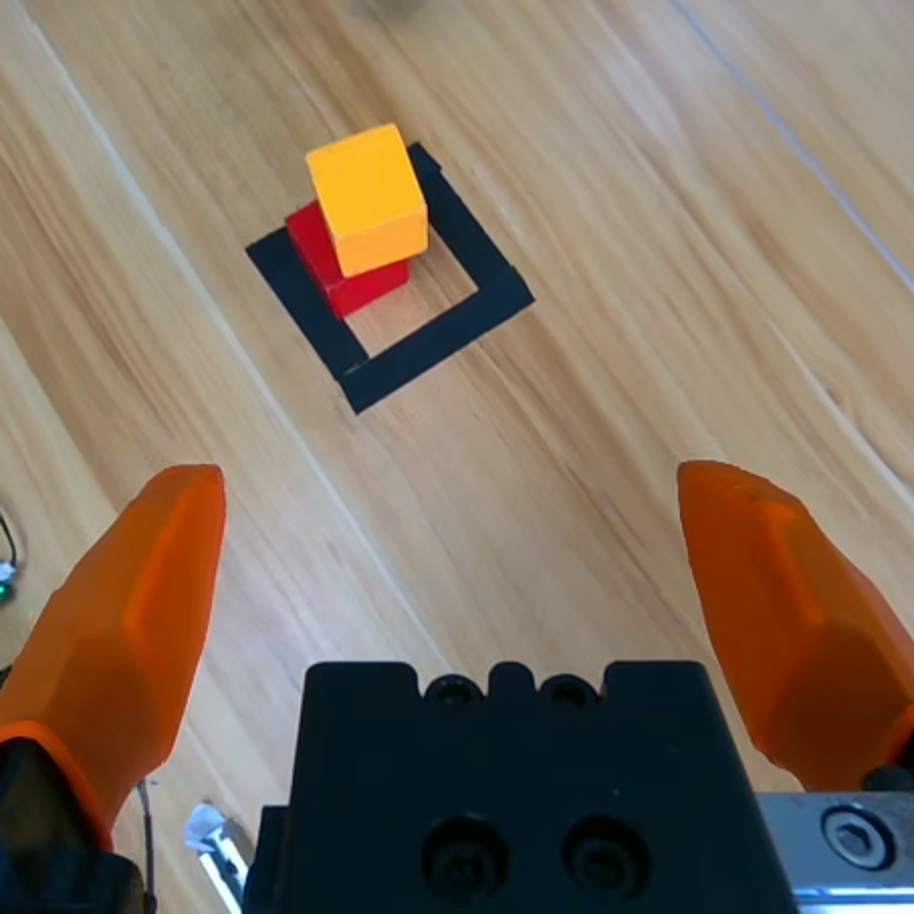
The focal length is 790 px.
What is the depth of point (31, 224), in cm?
39.5
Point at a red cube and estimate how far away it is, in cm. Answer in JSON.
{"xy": [352, 293], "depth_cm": 36.7}
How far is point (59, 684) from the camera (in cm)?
8.9
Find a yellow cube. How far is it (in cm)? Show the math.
Location: (366, 178)
Edges: (350, 138), (391, 261)
Size in pixels = sqrt((391 - 350)^2 + (261 - 138)^2) = 130 px
Physical size: about 5.0 cm
Distance = focal length * physical size / size in pixels = 790 * 5.0 / 130 = 30.4 cm
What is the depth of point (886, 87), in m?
0.396
